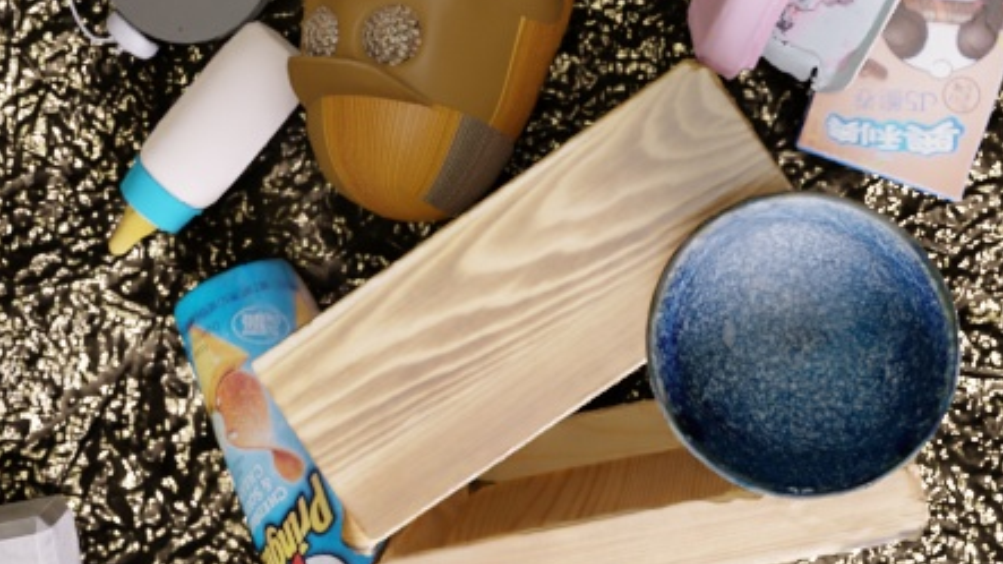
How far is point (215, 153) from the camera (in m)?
1.083
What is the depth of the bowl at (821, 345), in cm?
79.2
